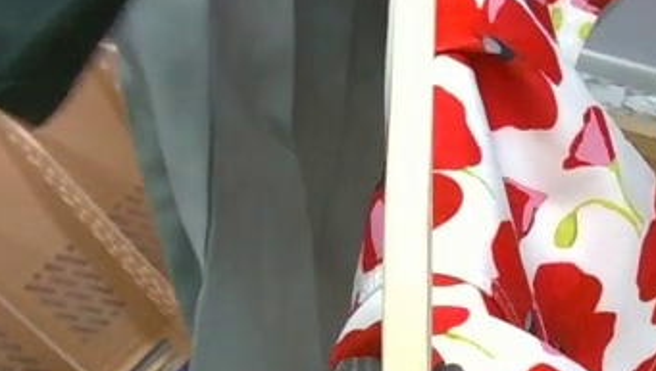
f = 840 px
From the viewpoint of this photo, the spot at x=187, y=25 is 11.8 in away.
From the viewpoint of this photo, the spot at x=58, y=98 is 7.8 in away.
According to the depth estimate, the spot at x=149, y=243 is 28.6 in from the camera.
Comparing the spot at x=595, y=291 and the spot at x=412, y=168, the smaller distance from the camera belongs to the spot at x=412, y=168.
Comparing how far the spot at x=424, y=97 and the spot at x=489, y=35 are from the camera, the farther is the spot at x=489, y=35.
